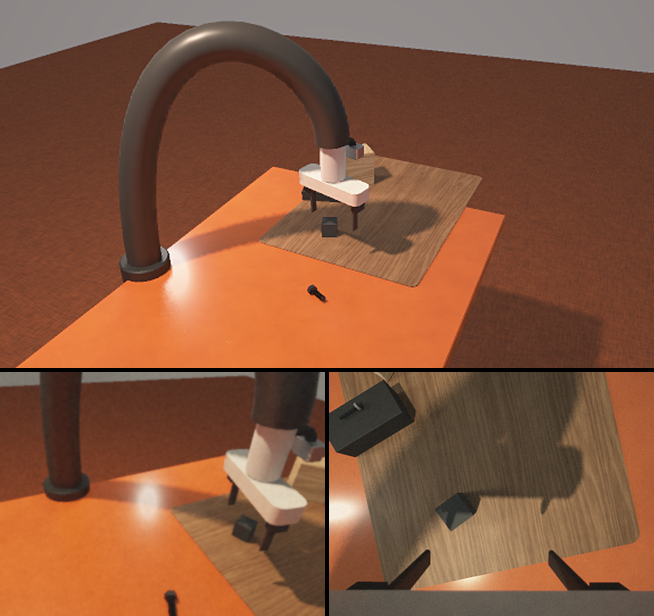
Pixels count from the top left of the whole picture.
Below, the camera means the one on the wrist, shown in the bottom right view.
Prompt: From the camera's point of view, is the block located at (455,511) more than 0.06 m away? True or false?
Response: true

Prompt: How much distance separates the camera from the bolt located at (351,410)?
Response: approximately 0.149 m

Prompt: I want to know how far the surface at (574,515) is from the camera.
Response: approximately 0.174 m

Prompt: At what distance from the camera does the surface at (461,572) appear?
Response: approximately 0.176 m

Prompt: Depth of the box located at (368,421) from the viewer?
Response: approximately 0.153 m

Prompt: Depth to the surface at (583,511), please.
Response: approximately 0.173 m

